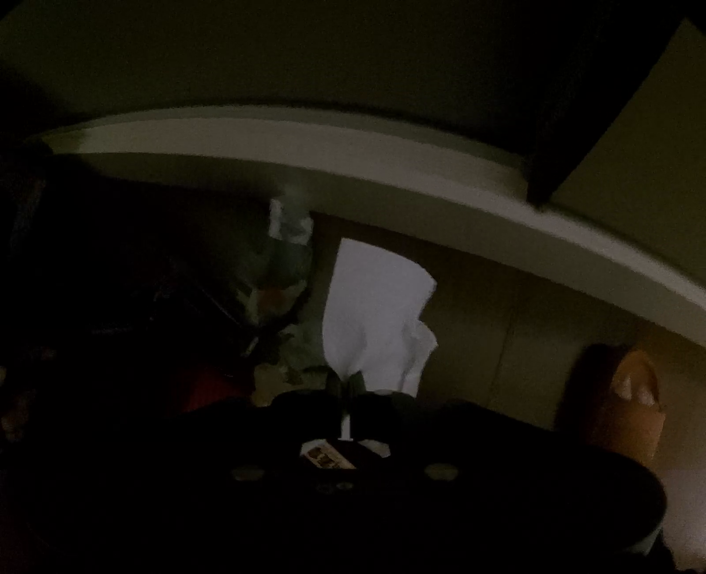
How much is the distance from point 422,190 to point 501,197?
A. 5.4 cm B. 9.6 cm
A
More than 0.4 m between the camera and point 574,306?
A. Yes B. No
B
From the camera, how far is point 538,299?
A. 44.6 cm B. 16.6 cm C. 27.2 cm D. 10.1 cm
C
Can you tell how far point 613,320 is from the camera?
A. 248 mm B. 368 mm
A
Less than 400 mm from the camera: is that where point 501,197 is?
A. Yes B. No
A
